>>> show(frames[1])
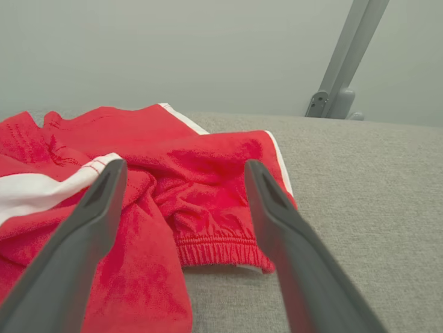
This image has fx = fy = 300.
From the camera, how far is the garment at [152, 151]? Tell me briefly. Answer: It's 21.0 cm away.
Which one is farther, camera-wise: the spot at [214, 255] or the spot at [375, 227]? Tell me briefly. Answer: The farther one is the spot at [375, 227].
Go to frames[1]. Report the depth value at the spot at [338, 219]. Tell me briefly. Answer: Around 24.8 cm.
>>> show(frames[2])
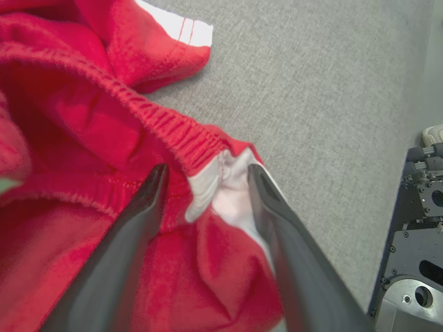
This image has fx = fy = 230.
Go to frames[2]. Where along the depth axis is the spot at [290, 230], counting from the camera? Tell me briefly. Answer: Depth: 7.6 cm.
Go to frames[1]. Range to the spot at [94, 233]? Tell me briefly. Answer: The depth is 7.7 cm.
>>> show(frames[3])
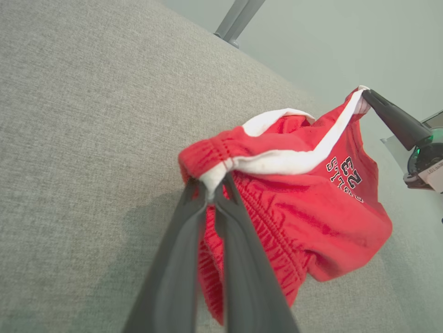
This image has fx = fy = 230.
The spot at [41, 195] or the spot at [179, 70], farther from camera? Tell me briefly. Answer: The spot at [179, 70].
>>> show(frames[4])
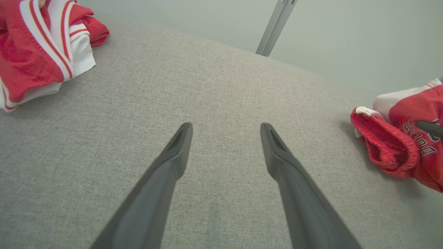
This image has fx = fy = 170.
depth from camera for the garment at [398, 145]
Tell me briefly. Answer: Somewhere near 22.1 cm.
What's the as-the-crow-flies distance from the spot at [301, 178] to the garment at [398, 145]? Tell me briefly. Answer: Somewhere around 25.8 cm.
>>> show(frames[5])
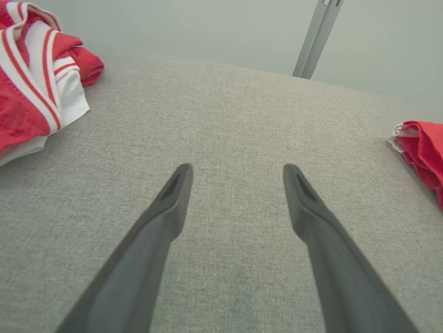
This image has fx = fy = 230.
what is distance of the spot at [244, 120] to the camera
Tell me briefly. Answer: Approximately 25.4 cm.
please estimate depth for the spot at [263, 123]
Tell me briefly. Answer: It's 25.5 cm away.
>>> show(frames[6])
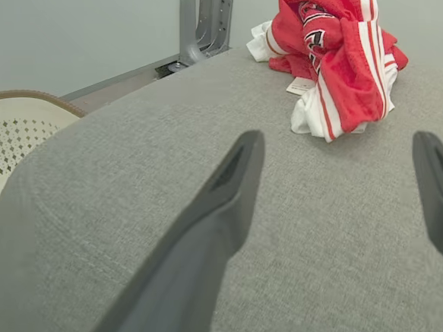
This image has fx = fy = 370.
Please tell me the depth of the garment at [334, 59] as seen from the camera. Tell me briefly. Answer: Approximately 29.3 cm.
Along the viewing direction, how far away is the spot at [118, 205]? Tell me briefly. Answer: Close to 24.4 cm.
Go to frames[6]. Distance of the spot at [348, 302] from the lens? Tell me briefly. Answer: I'd estimate 20.1 cm.
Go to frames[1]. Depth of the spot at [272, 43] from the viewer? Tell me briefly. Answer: The spot at [272, 43] sits about 49.1 cm away.
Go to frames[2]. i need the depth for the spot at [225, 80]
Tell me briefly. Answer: It's about 11.6 cm away.
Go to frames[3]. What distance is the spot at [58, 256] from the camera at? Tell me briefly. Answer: It's roughly 10.3 cm from the lens.
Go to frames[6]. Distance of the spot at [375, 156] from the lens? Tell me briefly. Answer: 27.5 cm.
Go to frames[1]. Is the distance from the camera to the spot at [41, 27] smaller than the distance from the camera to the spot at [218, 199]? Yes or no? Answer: no
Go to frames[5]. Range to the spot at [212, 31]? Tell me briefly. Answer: Looks like 55.7 cm.
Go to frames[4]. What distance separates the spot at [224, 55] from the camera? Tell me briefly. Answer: Somewhere near 33.7 cm.
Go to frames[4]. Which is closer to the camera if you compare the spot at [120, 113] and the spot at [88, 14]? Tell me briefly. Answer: The spot at [120, 113] is closest.
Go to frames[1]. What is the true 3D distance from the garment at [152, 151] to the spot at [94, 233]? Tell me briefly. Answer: They're about 13.7 cm apart.
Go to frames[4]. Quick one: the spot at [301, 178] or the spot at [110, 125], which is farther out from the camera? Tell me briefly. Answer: The spot at [110, 125], it's more distant.
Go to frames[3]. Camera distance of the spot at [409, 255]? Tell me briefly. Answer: Somewhere near 33.3 cm.
